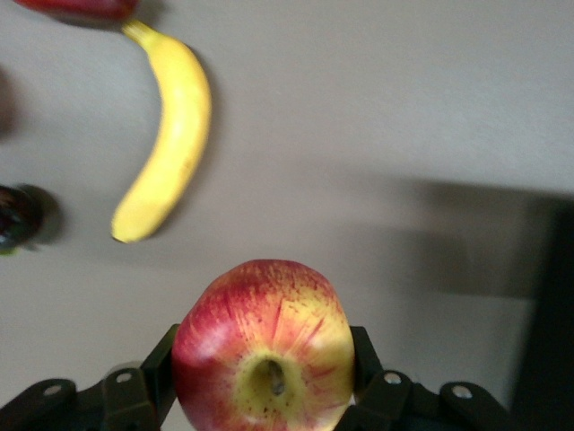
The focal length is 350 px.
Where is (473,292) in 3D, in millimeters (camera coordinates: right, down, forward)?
(195, 77, 367)

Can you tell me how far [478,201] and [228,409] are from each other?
316 millimetres

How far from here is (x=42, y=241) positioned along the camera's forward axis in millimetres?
344

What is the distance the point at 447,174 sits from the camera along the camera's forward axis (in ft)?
1.102

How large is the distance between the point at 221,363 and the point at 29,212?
0.285 metres

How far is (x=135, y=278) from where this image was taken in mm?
357

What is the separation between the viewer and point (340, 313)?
0.133 metres

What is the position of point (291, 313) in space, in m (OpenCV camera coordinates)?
(0.000, 0.033, 0.122)

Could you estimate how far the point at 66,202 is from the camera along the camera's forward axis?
336 millimetres

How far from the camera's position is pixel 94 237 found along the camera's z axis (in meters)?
0.345

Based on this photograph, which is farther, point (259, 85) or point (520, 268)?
point (520, 268)

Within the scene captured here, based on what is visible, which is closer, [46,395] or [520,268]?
[46,395]

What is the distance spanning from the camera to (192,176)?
332 millimetres

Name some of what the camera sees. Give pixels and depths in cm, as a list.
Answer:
- apple (264, 346): 12.0 cm

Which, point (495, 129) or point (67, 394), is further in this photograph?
point (495, 129)

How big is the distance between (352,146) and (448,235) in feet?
0.441

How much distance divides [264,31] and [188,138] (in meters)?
0.116

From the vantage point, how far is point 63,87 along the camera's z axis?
310 mm
